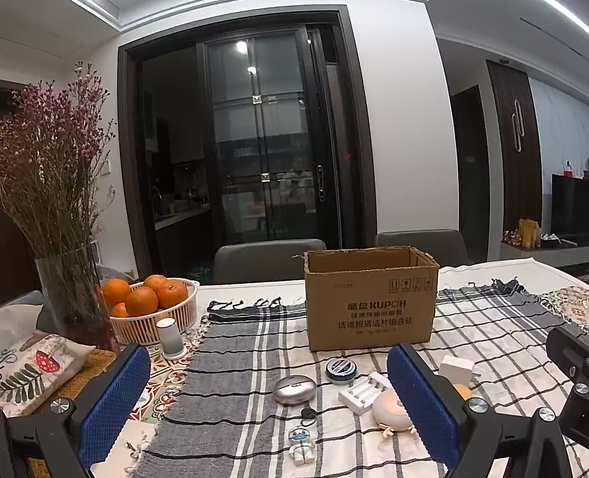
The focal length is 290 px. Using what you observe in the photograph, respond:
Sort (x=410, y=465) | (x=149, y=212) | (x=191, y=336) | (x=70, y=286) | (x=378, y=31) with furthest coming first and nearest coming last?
(x=149, y=212), (x=378, y=31), (x=191, y=336), (x=70, y=286), (x=410, y=465)

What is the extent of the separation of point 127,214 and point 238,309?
1.414m

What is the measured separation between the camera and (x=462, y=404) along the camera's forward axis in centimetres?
6.8

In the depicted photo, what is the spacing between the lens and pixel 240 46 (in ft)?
5.190

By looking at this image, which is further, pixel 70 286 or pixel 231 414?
pixel 70 286

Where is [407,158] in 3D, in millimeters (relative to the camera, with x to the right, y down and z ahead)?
(692, -498, 1609)

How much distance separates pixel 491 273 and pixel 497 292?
167mm

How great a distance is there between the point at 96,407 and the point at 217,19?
2.042m

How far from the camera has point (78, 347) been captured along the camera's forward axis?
0.940ft

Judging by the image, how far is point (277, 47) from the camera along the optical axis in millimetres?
1591

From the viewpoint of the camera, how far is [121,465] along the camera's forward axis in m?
0.220

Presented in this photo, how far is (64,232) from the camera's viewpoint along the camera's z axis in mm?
352

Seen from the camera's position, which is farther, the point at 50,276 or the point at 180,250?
the point at 180,250

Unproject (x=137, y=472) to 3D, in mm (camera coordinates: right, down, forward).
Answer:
(-180, 275, 216)

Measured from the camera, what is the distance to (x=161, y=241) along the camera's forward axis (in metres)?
2.048

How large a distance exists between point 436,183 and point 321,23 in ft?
4.253

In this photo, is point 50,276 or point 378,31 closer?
point 50,276

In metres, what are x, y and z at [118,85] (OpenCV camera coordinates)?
(-1.159, -1.093, 1.489)

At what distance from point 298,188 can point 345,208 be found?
0.329m

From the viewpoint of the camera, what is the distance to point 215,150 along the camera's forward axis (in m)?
1.706

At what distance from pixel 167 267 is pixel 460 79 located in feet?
12.613

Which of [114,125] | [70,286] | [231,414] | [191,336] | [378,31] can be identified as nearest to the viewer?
[231,414]

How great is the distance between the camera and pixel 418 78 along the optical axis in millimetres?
1502
